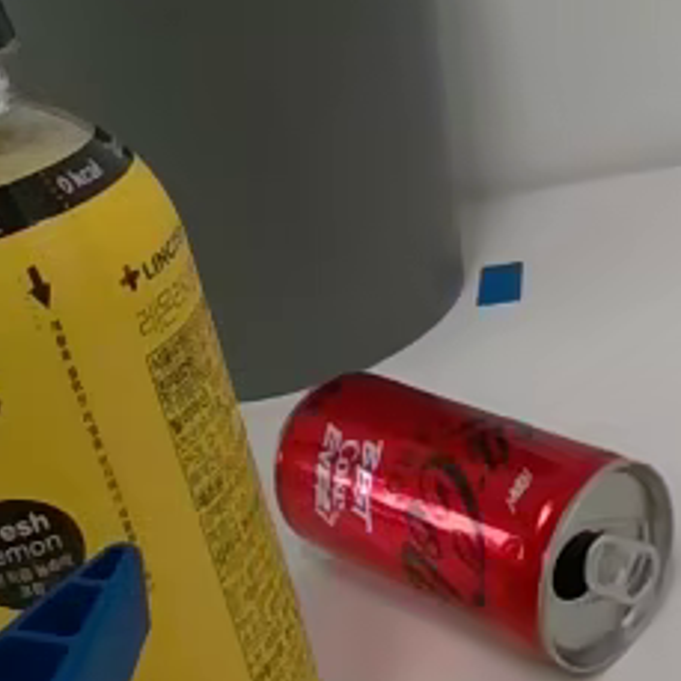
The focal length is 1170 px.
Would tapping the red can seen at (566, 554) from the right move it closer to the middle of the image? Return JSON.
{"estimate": "yes"}
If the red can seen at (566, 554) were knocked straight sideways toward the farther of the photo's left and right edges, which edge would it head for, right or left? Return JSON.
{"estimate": "left"}
